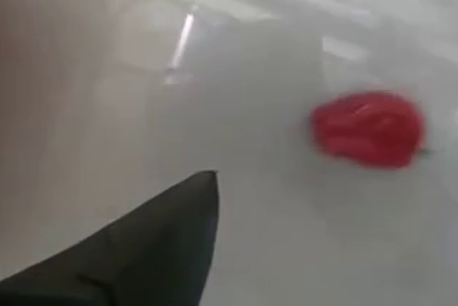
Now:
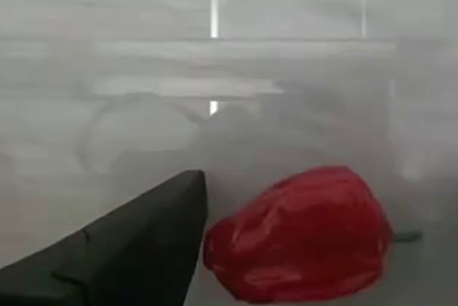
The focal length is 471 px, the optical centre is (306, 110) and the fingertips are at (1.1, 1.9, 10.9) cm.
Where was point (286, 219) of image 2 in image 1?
[374, 115]
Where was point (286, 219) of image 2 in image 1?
[374, 115]
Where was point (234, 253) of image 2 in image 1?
[329, 125]
